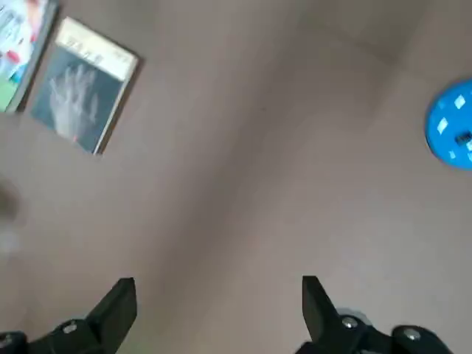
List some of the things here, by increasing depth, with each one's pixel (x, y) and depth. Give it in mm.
1. blue round object: [448, 128]; 440 mm
2. book with hand cover: [86, 79]; 553 mm
3. colorful book: [25, 25]; 556 mm

